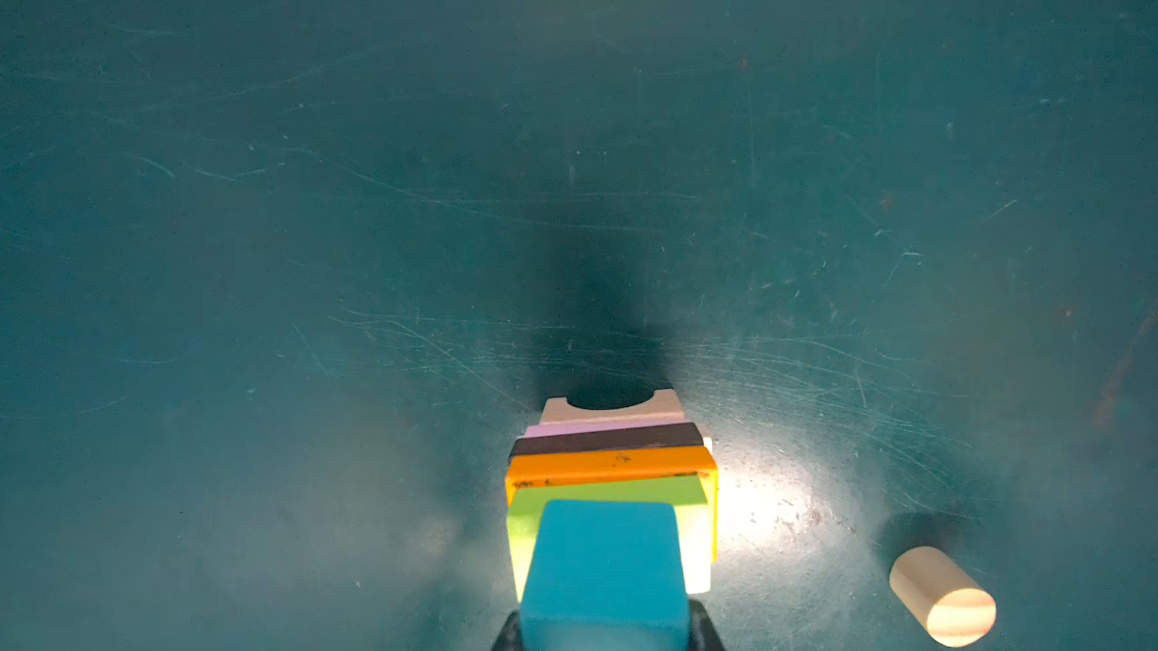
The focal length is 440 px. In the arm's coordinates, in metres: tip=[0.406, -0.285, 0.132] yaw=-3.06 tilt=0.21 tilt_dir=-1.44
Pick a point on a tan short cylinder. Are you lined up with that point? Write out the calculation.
Tan short cylinder: pixel (952, 607)
Going straight down, the gripper lands at: (593, 628)
Error right in the image ≈ 0.163 m
Error up in the image ≈ -0.077 m (as if seen from straight overhead; perspective puts the point's pixel above the landing spot)
Image right, in the arm's axes = (cos(yaw), sin(yaw)) = (cos(-3.06), sin(-3.06)) = (-0.997, -0.082)
Image up, in the arm's axes = (-sin(yaw), cos(yaw)) = (0.082, -0.997)
Move = error right × image right + error up × image up = 0.163 × (-0.997, -0.082) + (-0.077) × (0.082, -0.997) = (-0.169, 0.063) m
Goal = tip + move = (0.406, -0.285) + (-0.169, 0.063) = (0.237, -0.222) m
Length of the move = √((-0.169)² + 0.063²) = 0.180 m
Lined up (within 0.02 m)? 0.180 ≥ 0.02, so no
